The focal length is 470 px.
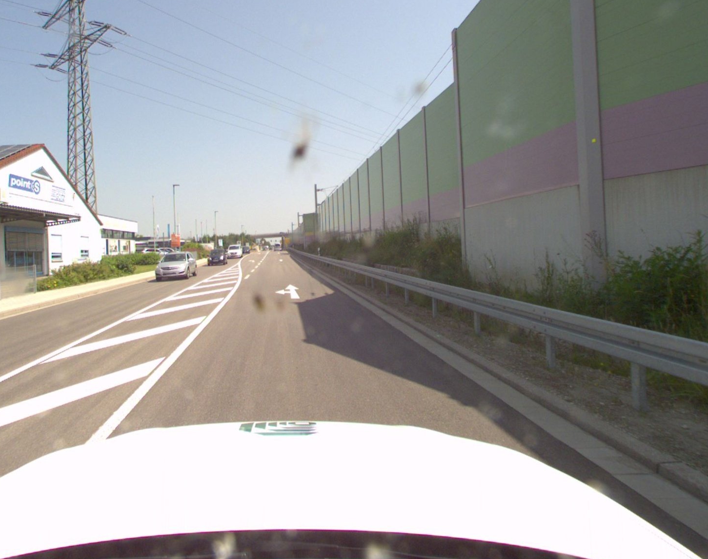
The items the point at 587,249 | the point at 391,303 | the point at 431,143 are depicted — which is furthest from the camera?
the point at 431,143

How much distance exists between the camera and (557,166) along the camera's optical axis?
8544mm

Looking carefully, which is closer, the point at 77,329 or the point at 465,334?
the point at 465,334

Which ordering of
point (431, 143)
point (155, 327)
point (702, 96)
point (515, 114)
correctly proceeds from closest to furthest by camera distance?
point (702, 96) < point (155, 327) < point (515, 114) < point (431, 143)

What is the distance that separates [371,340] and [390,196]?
59.6 feet

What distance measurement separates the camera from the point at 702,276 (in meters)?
6.43

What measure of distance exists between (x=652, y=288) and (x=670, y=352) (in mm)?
2311

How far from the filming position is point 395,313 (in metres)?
10.5

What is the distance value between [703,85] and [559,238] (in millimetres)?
2838

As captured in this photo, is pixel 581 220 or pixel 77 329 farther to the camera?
pixel 77 329

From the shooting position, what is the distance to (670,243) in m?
7.03

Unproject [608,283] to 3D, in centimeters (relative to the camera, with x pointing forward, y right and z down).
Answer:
(666, 311, 2)

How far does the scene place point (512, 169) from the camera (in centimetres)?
1005

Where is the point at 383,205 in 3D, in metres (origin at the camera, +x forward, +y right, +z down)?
(26.66, 1.39, -4.11)

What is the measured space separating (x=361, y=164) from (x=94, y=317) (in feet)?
79.3

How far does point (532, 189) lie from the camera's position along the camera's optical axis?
9376mm

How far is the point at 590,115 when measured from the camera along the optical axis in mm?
7627

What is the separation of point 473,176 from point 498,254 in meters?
2.14

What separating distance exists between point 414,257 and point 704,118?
29.3 feet

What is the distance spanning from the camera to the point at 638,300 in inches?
249

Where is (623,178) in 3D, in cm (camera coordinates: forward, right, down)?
(739, 370, -144)

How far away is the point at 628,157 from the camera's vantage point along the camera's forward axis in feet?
24.0

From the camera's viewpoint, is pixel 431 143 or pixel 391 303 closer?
pixel 391 303
